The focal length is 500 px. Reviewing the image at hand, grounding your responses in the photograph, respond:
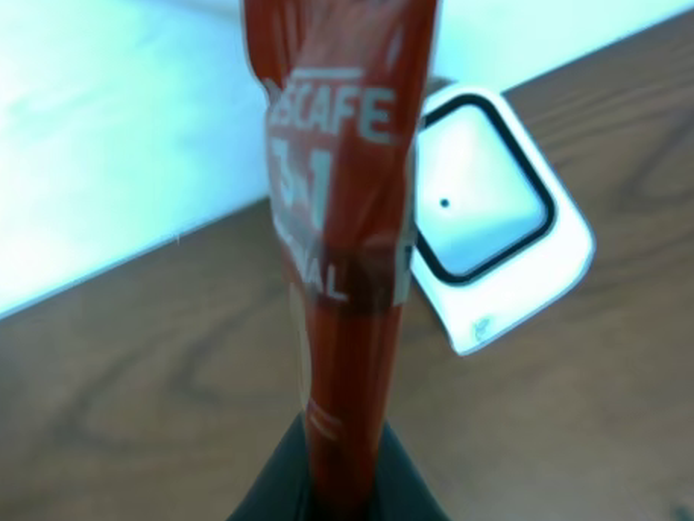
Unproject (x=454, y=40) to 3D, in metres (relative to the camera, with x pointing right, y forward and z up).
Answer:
(0.062, 0.287, 0.127)

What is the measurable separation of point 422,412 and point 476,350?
5.0 centimetres

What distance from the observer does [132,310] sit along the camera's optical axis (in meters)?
0.35

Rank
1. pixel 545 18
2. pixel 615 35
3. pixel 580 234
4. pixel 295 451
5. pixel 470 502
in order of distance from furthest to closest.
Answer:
pixel 615 35
pixel 545 18
pixel 470 502
pixel 580 234
pixel 295 451

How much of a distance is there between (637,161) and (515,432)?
19.1 centimetres

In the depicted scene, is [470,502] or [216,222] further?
[216,222]

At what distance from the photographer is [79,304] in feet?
1.17

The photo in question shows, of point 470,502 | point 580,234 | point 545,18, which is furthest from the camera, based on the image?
point 545,18

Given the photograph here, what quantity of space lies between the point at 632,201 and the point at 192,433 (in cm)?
31.8

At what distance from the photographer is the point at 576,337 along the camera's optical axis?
29.6 cm

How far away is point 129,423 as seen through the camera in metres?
0.32

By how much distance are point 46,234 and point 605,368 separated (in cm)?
34.8

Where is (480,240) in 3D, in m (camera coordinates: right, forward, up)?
(0.068, 0.253, 0.010)

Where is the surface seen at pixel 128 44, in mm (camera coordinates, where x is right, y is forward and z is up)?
(-95, 211, 94)

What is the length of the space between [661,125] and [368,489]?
353 mm

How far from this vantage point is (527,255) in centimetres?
25.1

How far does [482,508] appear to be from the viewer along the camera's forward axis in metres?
0.28

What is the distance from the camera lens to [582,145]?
0.33m

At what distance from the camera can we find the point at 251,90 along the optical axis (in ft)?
0.86

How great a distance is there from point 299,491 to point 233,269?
0.959 feet

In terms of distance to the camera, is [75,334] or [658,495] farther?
[75,334]

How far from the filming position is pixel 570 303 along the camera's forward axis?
0.994 ft

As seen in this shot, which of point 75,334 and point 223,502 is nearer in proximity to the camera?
point 223,502
